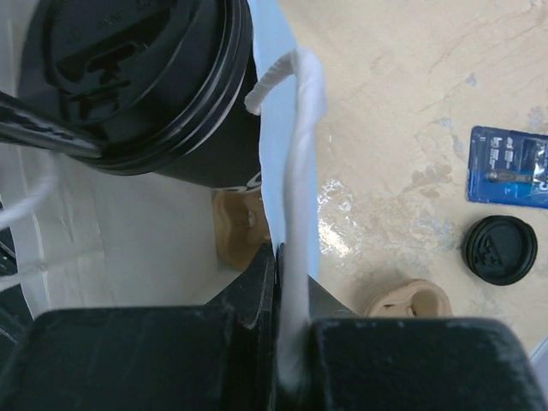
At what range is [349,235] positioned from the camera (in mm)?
437

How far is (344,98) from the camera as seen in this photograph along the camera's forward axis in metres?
0.430

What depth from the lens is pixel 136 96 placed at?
0.096 m

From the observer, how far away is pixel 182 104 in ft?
0.328

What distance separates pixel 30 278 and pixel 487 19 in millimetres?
577

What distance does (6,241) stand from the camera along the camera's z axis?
377 mm

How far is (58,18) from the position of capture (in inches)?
4.84

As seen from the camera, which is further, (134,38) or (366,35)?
(366,35)

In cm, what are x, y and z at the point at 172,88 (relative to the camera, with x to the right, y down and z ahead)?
(-3.1, -3.5, 9.7)

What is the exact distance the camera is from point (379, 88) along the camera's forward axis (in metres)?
0.436

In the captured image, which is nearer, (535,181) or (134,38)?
(134,38)

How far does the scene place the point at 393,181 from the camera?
44.2cm

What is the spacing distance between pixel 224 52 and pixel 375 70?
1.265ft

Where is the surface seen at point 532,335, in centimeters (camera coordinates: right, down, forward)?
(36.1, 17.9, 47.8)

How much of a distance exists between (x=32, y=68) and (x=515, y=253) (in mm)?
535

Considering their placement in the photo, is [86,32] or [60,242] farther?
[60,242]

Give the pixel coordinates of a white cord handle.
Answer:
(300, 163)
